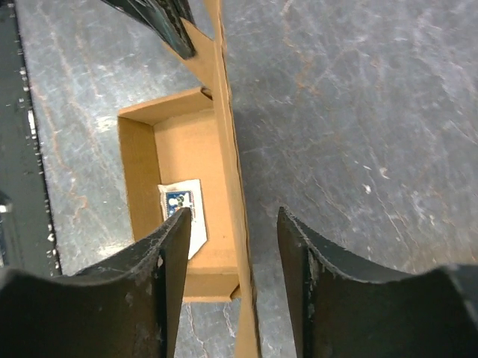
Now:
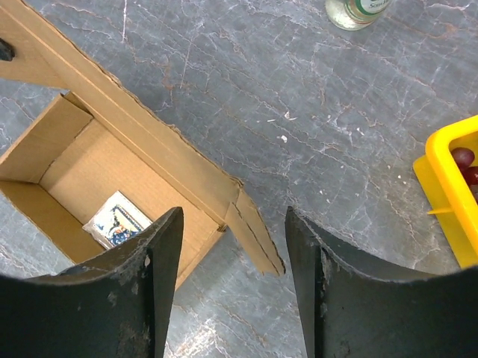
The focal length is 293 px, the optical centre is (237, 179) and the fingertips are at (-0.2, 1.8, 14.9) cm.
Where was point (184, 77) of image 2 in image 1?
[318, 83]
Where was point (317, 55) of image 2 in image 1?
[443, 133]
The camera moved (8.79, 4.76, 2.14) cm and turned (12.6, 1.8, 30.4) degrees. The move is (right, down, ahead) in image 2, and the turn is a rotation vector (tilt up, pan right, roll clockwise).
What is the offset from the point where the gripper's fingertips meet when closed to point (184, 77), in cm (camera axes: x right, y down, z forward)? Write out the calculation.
Same point in image 1: (318, 83)
Lens distortion: small
Without the rotation = (318, 83) rotated by (-12.6, -1.8, -30.4) degrees = (264, 125)
Disparity in x = 264 − 184 = 80 px
Pixels from centre = 264 − 237 = 27 px
Depth = (focal length × move right − pixels from centre × move ahead) ÷ disparity = (293 × 8.79 − 27 × 2.14) ÷ 80 = (2575.47 − 57.78) ÷ 80 = 2517.69 ÷ 80 = 31.5 cm
Right of the camera = (x − centre x) × depth ÷ focal length = (184 − 237) × 31.5 ÷ 293 = -5.7 cm
Down from the camera = (y − centre y) × depth ÷ focal length = (77 − 179) × 31.5 ÷ 293 = -11.0 cm
From the fingertips = (right, down, depth) − fingertips = (-5.7, -11.0, 31.5) − (-0.2, 1.8, 14.9) = (-5.5, -12.8, 16.6) cm
If I closed now, would that point be between the fingertips? no
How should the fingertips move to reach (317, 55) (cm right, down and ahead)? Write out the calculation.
Same point in image 1: (443, 133)
Lens distortion: small
Without the rotation = (443, 133) rotated by (-12.6, -1.8, -30.4) degrees = (389, 106)
Disparity in x = 389 − 317 = 72 px
Pixels from centre = 389 − 237 = 152 px
Depth = (focal length × move right − pixels from centre × move ahead) ÷ disparity = (293 × 8.79 − 152 × 2.14) ÷ 72 = (2575.47 − 325.28) ÷ 72 = 2250.19 ÷ 72 = 31.3 cm
Right of the camera ≈ 8.7 cm
Down from the camera ≈ -13.4 cm
From the fingertips = (right, down, depth) − fingertips = (8.7, -13.4, 31.3) − (-0.2, 1.8, 14.9) = (8.9, -15.2, 16.4) cm
If I closed now, would that point be between the fingertips? no
